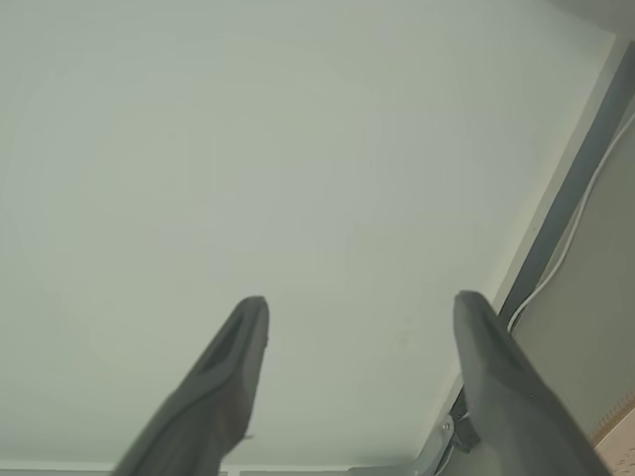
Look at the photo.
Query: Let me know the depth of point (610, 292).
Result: 61.0 centimeters
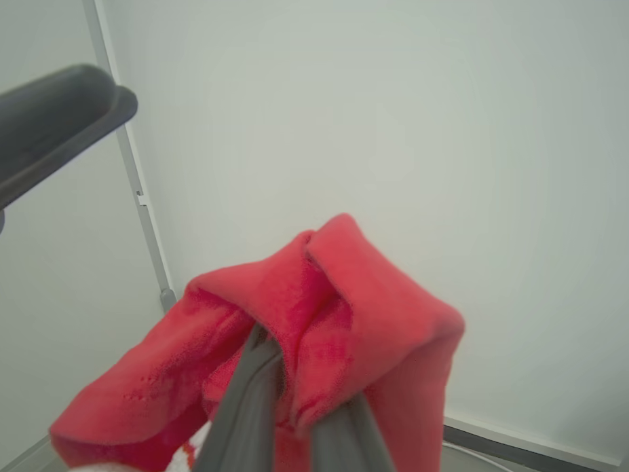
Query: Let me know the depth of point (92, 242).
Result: 69.2 centimeters
